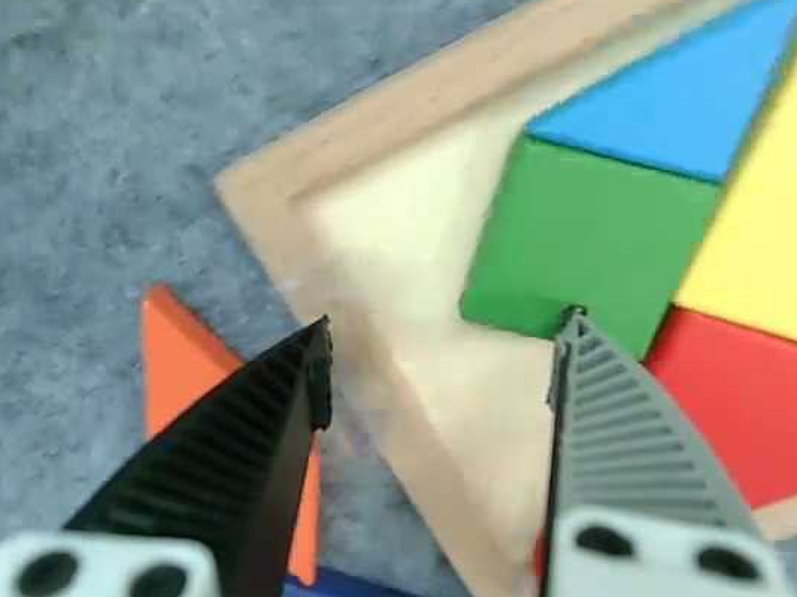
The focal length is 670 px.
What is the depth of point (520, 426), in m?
0.141
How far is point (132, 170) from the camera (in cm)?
12.8
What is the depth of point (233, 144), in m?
0.125
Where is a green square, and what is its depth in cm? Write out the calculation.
Position in the image: (588, 230)
Opposite edges: (485, 225), (680, 274)
Size in pixels = sqrt((680 - 485)^2 + (274 - 225)^2) = 201 px
Physical size: about 3.5 cm
Depth = focal length * physical size / size in pixels = 670 * 3.5 / 201 = 11.7 cm
